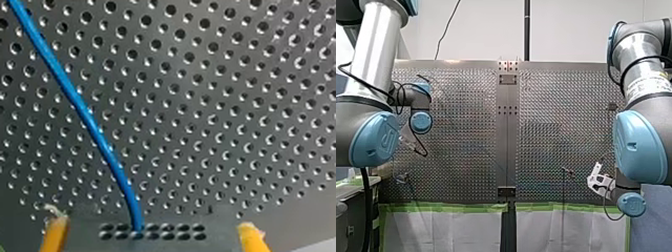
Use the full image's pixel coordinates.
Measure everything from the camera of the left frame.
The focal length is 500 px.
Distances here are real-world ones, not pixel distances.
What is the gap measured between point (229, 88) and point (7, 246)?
0.264m

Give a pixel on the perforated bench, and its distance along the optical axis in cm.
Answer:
(294,74), 42.2 cm

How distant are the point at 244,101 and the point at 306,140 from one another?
0.071 meters

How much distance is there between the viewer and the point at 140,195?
474 millimetres

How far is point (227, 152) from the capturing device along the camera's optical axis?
453 mm

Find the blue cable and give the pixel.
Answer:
(66, 89)

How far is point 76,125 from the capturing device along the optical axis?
42.7cm

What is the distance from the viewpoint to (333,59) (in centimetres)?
41.8

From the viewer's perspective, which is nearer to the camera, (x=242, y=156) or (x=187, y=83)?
(x=187, y=83)

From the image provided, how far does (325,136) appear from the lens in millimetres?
452

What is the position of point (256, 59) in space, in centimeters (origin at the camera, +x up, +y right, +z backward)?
(5.3, 7.0, -41.2)

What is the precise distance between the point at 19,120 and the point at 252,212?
0.772 ft

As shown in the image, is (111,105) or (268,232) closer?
(111,105)

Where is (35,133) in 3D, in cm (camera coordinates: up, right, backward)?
(-0.6, -11.3, -42.8)

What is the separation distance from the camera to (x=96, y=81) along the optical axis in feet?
1.345

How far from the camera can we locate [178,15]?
0.390 m

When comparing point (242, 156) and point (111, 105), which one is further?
point (242, 156)

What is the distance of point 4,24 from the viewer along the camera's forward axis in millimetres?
386

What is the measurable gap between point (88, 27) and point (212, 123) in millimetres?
133

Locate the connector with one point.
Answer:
(150,251)
